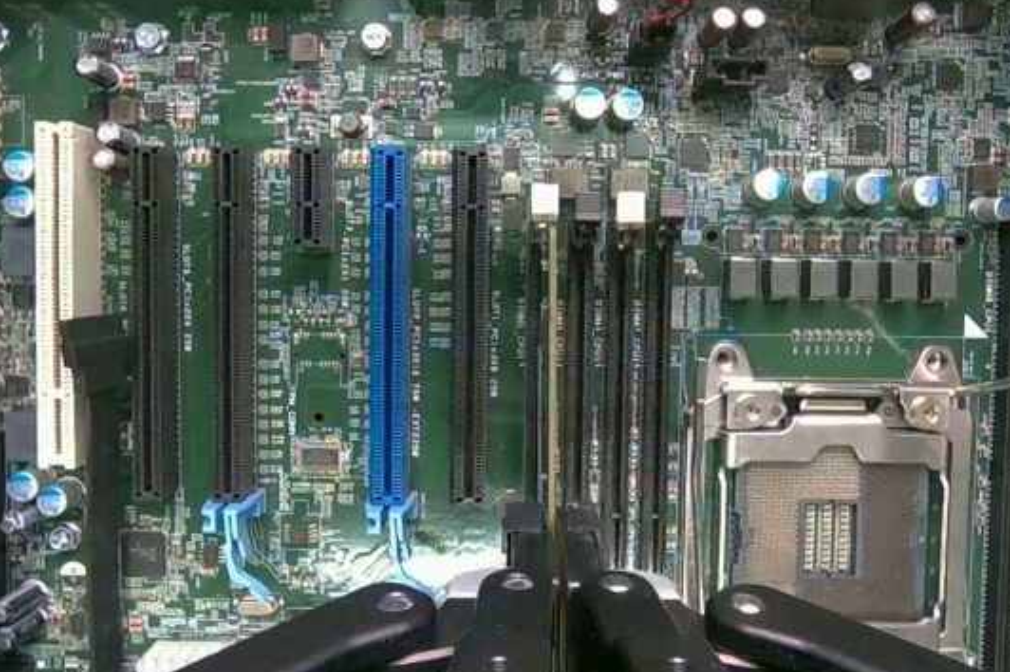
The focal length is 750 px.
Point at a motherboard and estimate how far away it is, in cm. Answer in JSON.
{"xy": [441, 257], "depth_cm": 19.7}
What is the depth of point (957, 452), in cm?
19.6
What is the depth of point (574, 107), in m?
0.190
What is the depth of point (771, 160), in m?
0.196
